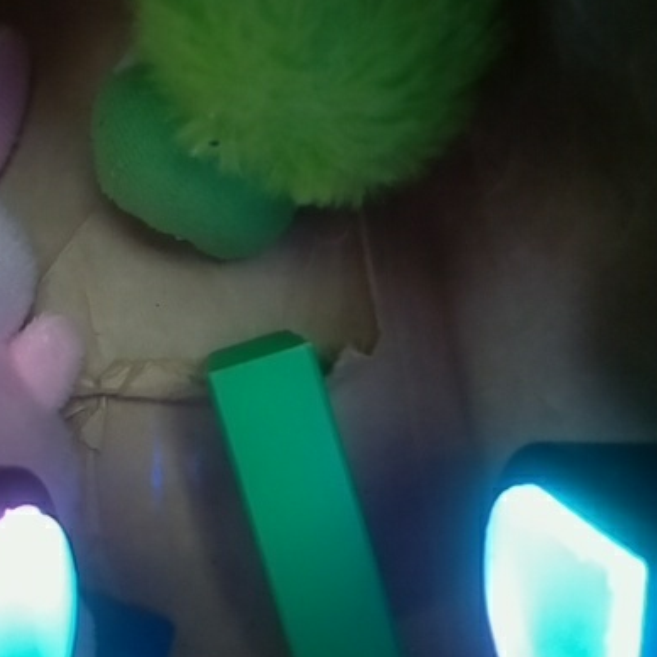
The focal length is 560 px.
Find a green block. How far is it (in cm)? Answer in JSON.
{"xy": [266, 381], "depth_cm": 7.9}
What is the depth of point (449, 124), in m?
0.077
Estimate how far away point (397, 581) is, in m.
0.113
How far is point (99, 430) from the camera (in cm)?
11.1
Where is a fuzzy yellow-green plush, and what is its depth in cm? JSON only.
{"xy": [319, 31], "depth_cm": 6.6}
